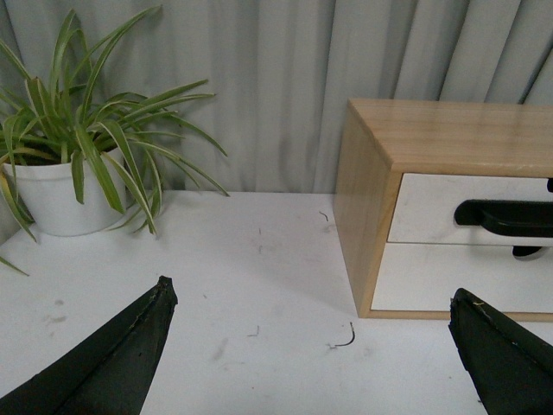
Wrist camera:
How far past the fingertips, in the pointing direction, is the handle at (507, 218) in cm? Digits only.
20.0
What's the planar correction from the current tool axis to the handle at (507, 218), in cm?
right: 21.1 / down: 9.7
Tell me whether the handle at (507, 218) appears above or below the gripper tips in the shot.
above
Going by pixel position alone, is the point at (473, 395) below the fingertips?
yes
